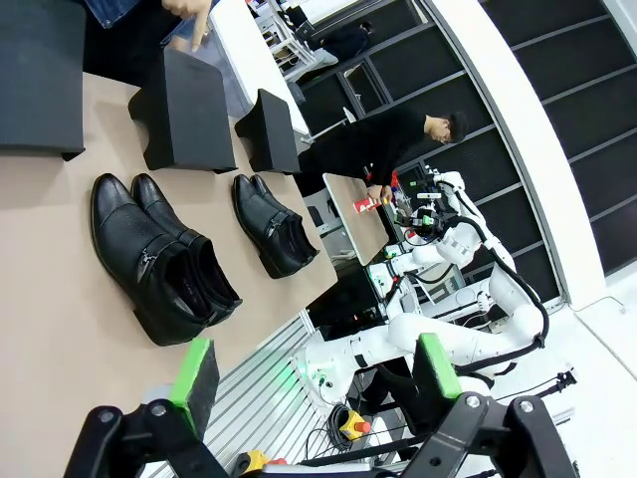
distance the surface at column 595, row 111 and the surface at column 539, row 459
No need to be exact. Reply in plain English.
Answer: Best guess: 508 centimetres.
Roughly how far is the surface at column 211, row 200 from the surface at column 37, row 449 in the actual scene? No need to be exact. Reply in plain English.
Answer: Straight line: 60 centimetres.
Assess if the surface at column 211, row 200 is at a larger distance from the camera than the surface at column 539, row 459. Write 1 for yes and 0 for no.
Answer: 1
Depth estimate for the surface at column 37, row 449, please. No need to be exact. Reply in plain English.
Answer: 25 centimetres.
